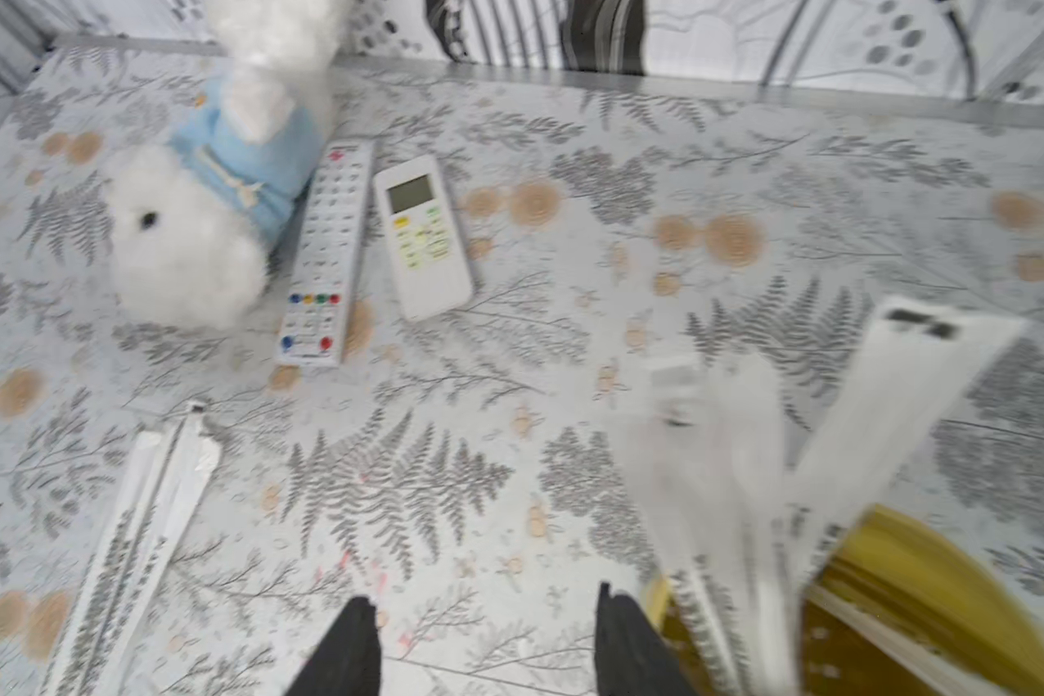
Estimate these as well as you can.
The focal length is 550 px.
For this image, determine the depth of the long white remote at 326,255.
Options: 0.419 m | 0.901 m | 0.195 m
0.419 m
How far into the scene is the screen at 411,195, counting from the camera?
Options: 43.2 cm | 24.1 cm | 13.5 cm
43.2 cm
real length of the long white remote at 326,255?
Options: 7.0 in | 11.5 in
7.0 in
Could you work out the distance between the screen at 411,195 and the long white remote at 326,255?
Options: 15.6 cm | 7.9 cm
7.9 cm
